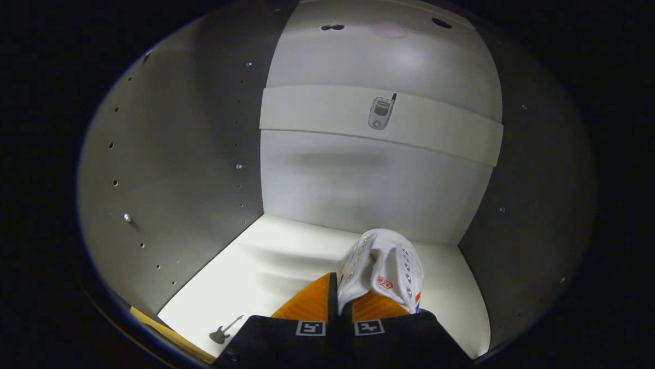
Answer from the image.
Q: what depth is the back panel at (369, 178) at
A: 0.223m
Q: Compute the norm of the vector from the back panel at (369, 178) to the white shelf floor at (259, 271).
A: 0.186m
Q: the horizontal rail at (314, 112) vs the surface at (186, 218), which is further away
A: the horizontal rail at (314, 112)
Q: At what distance from the camera does the white shelf floor at (259, 271) appear?
A: 0.171m
Q: What's the distance from my viewpoint to the phone sticker at (381, 112)?
A: 0.188m
Q: How far does the surface at (282, 108) lie from the point of view of this shot?
A: 0.219m
Q: Of the two, the surface at (264, 292) and the surface at (221, 262), which is closest to the camera?
A: the surface at (264, 292)
Q: From where the camera sits, does the surface at (215, 180) lie nearer than the surface at (428, 185)? Reply YES or NO.
A: YES
